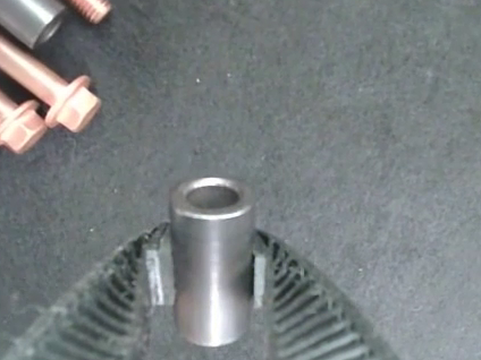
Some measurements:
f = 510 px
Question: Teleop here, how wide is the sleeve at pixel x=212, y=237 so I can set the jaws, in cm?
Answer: 1.8 cm

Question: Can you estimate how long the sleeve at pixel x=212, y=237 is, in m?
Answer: 0.041 m

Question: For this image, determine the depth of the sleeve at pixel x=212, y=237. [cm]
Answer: 11.2 cm

